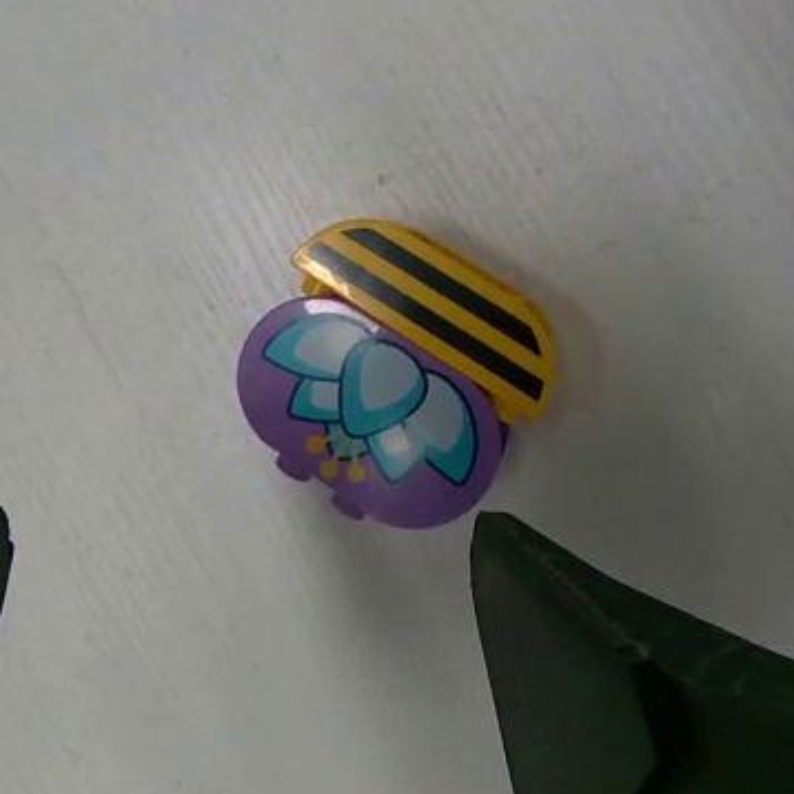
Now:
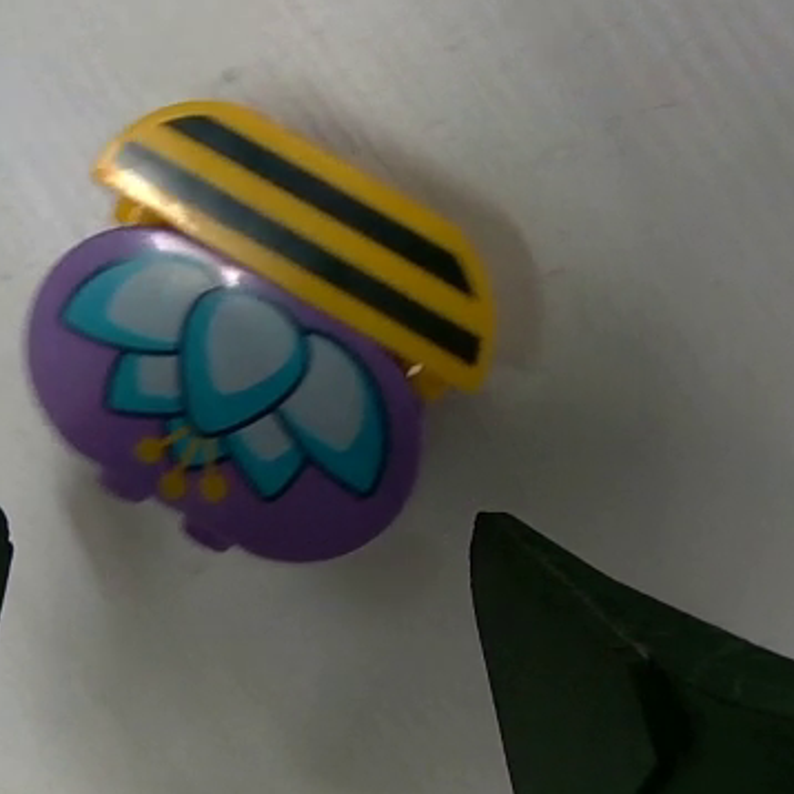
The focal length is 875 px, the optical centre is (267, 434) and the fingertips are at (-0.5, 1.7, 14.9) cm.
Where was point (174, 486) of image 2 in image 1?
[329, 470]
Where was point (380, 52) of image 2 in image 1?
[488, 169]
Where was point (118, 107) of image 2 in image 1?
[301, 194]
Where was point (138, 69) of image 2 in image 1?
[319, 170]
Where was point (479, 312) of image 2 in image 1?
[543, 364]
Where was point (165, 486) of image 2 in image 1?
[323, 470]
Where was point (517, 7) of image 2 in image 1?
[588, 145]
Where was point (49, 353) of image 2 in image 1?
[253, 376]
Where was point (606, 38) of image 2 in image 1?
[650, 171]
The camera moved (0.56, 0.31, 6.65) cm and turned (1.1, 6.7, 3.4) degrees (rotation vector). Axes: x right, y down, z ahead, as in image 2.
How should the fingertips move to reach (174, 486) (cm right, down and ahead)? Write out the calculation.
Match in image 1: (329, 470)
Lens distortion: small
Corrected for the turn = (329, 470) rotated by (-1.1, -6.7, -3.4) degrees = (229, 486)
Disparity in x = 229 - 174 = 55 px
Pixels from centre = 229 - 267 = -38 px
Depth = (focal length · move right - pixels from centre · move ahead) / disparity = (875 · 0.56 - (-38) · 6.65) / 55 = (490 - (-252.7)) / 55 = 742.7 / 55 = 13.5 cm
Right of the camera = (x - centre x) · depth / focal length = (174 - 267) · 13.5 / 875 = -1.4 cm
Down from the camera = (y - centre y) · depth / focal length = (486 - 434) · 13.5 / 875 = 0.8 cm
From the fingertips = (right, down, depth) - fingertips = (-1.4, 0.8, 13.5) - (-0.5, 1.7, 14.9) = (-0.9, -0.9, -1.4) cm
Between the fingers? maybe
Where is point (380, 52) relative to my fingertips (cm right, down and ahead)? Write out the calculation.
Match in image 1: (488, 169)
Lens distortion: small
Corrected for the turn = (488, 169) rotated by (-1.1, -6.7, -3.4) degrees = (366, 183)
Disparity in y = 183 - 52 = 131 px
Pixels from centre = 183 - 434 = -251 px
Depth = (focal length · move down - pixels from centre · move ahead) / disparity = (875 · 0.31 - (-251) · 6.65) / 131 = (271.25 - (-1669.15)) / 131 = 1940.4 / 131 = 14.8 cm
Right of the camera = (x - centre x) · depth / focal length = (380 - 267) · 14.8 / 875 = 1.9 cm
Down from the camera = (y - centre y) · depth / focal length = (52 - 434) · 14.8 / 875 = -6.5 cm
From the fingertips = (right, down, depth) - fingertips = (1.9, -6.5, 14.8) - (-0.5, 1.7, 14.9) = (2.4, -8.2, -0.1) cm
Between the fingers? no
